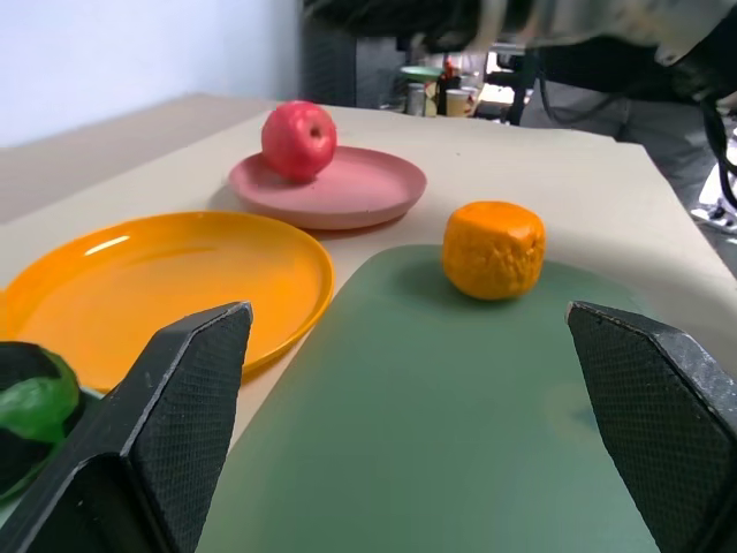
Would a 4 centimetres slot accommodate the apple at x=299, y=137 widthwise? Return a boolean.
false
Work out how far the apple at x=299, y=137 is from the camera's viewpoint. Roughly is fine. Don't use digits.
forty-three centimetres
How far apart are the plate at x=346, y=196 and the apple at x=299, y=137 in real space, point to point? Roughly is fine. Don't use digits.
seven centimetres
